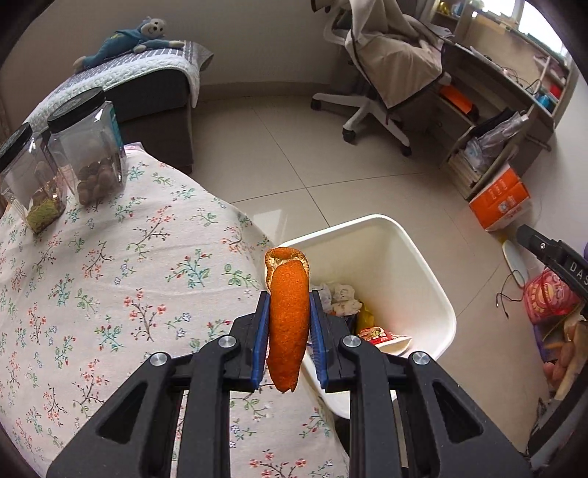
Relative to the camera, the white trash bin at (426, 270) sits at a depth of 29 centimetres.
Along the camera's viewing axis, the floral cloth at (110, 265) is 21 centimetres out.
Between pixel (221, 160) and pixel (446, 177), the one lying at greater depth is pixel (446, 177).
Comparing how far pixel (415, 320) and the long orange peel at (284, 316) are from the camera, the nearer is the long orange peel at (284, 316).
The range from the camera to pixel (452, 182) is 96 centimetres.
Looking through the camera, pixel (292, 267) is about 13 centimetres away.
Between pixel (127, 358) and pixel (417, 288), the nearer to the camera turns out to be pixel (127, 358).
